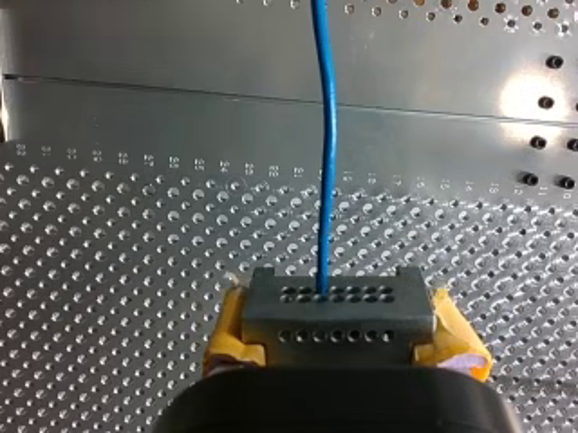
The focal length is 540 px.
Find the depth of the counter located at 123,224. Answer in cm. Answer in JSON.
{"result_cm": 46.3}

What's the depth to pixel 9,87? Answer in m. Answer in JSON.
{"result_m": 0.437}

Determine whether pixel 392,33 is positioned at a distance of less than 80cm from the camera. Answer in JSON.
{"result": true}

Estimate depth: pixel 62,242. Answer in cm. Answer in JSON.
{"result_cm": 47.1}

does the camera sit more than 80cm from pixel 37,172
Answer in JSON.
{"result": false}

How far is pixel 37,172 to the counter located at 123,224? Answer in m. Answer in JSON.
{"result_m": 0.078}

